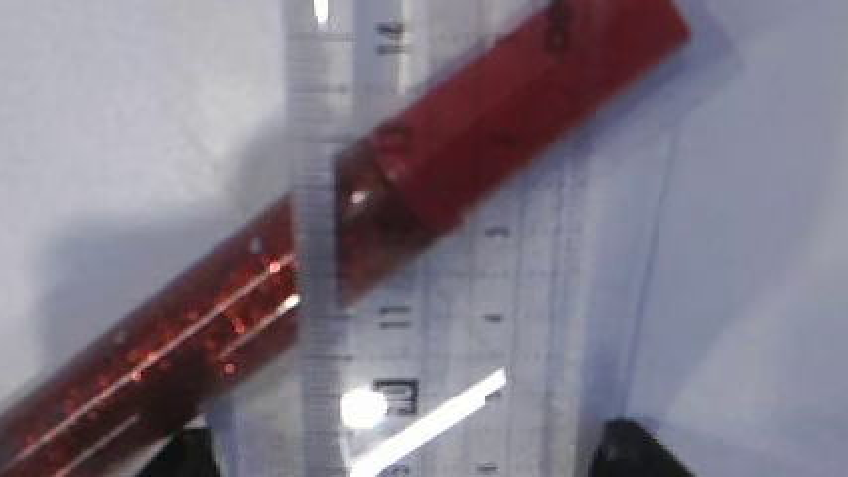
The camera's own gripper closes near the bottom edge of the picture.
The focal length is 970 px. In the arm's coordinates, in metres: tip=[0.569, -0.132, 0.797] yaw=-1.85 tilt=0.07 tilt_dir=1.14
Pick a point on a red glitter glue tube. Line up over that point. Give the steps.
Red glitter glue tube: at (130, 408)
Spot straight below the gripper: (399, 452)
Error right in the image ≈ -0.031 m
Error up in the image ≈ 0.009 m
Image right, in the arm's axes = (cos(yaw), sin(yaw)) = (cos(-1.85), sin(-1.85)) = (-0.276, -0.961)
Image up, in the arm's axes = (-sin(yaw), cos(yaw)) = (0.961, -0.276)
Move = error right * image right + error up * image up = -0.031 * (-0.276, -0.961) + 0.009 * (0.961, -0.276) = (0.017, 0.027) m
Target = tip + move = (0.569, -0.132) + (0.017, 0.027) = (0.586, -0.105) m
Length of the move = sqrt(0.017^2 + 0.027^2) = 0.032 m
Lined up to begin with (within 0.02 m)? 0.032 >= 0.02, so no
